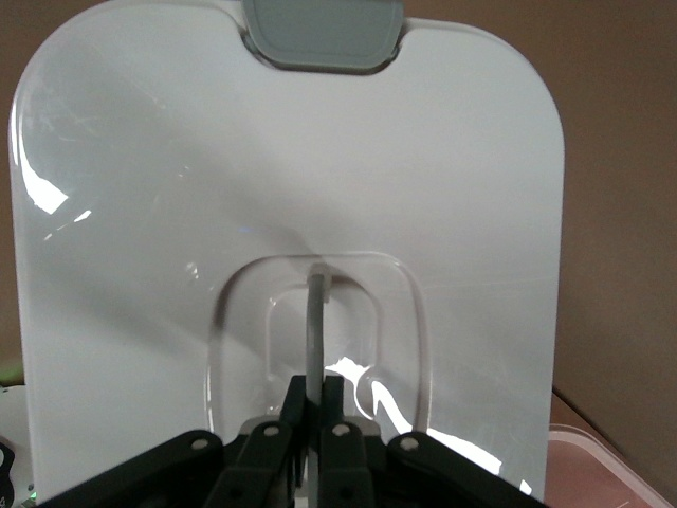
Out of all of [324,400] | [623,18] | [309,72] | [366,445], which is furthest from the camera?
[623,18]

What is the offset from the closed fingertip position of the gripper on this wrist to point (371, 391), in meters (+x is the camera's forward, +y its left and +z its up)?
(0.017, -0.024, 0.004)

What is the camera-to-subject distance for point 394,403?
0.183 metres

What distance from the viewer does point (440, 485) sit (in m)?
0.095

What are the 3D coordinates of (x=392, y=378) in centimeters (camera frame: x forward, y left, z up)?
(18.2, -2.3, -5.3)

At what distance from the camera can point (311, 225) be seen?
0.554 feet

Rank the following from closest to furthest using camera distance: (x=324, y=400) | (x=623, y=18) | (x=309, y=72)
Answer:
(x=324, y=400)
(x=309, y=72)
(x=623, y=18)

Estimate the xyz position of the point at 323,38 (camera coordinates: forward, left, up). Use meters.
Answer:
(0.157, 0.007, 0.084)

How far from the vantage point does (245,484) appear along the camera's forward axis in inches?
3.48

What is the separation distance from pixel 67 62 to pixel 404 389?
18.7 centimetres

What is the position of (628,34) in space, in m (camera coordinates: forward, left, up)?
(0.396, -0.279, 0.218)

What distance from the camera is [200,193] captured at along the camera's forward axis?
162 mm

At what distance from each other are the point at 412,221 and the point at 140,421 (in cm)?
14.1

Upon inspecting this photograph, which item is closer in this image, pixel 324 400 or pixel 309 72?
pixel 324 400

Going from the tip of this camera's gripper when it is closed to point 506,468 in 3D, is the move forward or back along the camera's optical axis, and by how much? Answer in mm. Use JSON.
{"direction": "forward", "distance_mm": 29}

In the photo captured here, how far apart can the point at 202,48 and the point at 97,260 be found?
0.300ft

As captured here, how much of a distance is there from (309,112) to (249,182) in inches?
1.44

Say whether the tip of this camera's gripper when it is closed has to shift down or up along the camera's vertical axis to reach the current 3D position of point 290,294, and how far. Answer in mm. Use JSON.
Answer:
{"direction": "up", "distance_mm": 47}

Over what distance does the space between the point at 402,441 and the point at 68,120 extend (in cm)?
16.2

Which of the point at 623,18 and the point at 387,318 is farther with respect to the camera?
the point at 623,18

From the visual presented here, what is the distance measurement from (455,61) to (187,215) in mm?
126

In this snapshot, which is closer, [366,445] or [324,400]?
[366,445]

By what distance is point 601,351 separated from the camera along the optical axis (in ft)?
1.652

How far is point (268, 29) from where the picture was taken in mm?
154

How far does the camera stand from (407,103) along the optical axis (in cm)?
16.7

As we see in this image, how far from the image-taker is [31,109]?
0.493 ft

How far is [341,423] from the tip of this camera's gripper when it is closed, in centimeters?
4.6
